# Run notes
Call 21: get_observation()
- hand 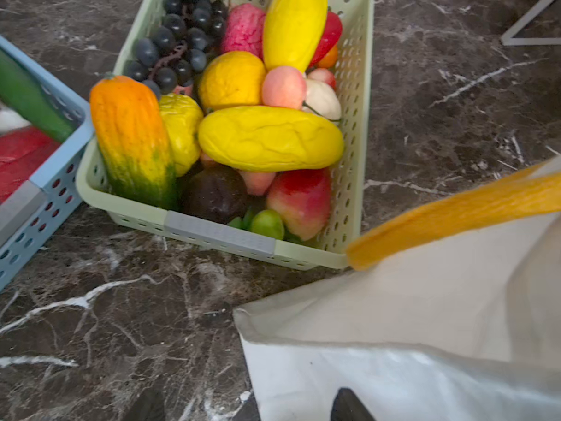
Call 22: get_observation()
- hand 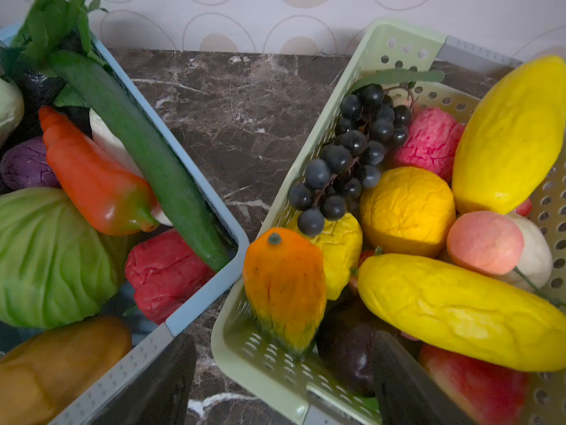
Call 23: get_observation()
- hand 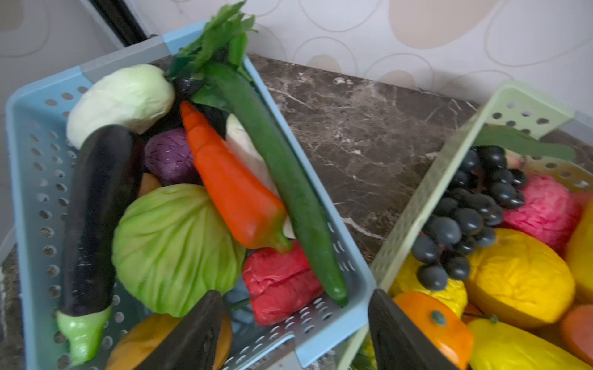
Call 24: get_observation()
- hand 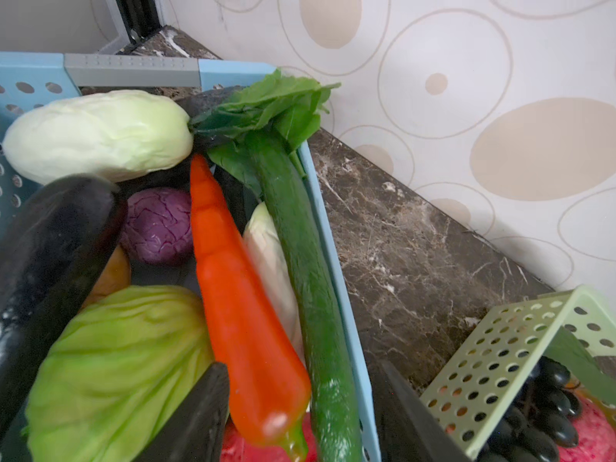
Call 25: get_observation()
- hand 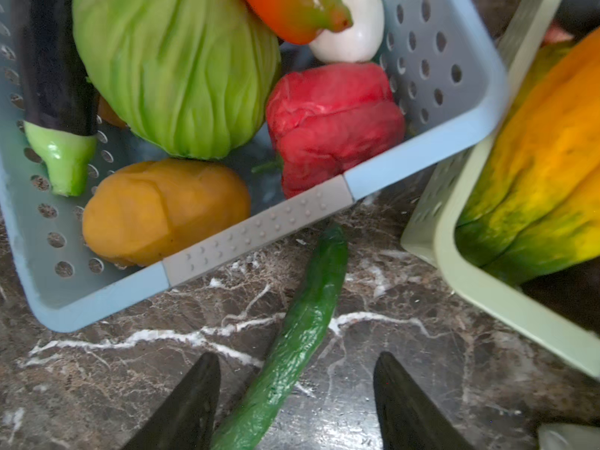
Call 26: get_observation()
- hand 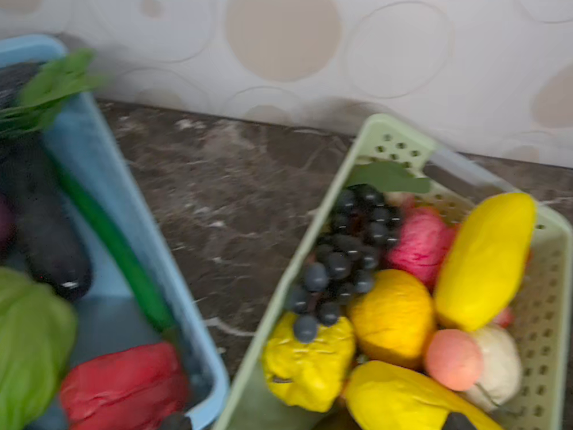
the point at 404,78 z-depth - 0.39 meters
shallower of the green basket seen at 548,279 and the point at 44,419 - The point at 44,419
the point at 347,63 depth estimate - 0.38 meters
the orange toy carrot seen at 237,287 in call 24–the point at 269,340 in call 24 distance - 0.03 meters
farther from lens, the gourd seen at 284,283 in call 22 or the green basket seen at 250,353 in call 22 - The green basket
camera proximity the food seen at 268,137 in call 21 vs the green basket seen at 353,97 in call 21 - The food
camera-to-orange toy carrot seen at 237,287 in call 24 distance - 0.14 meters
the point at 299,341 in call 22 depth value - 0.14 meters
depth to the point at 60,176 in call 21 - 0.20 meters
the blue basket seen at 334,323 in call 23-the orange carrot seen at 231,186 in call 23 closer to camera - The blue basket
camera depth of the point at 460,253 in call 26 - 0.29 meters
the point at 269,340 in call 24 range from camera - 0.13 meters
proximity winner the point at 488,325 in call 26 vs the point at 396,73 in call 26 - The point at 488,325 in call 26
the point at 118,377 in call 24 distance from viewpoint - 0.10 meters
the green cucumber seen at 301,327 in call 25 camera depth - 0.16 meters
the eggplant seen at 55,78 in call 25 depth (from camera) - 0.12 meters
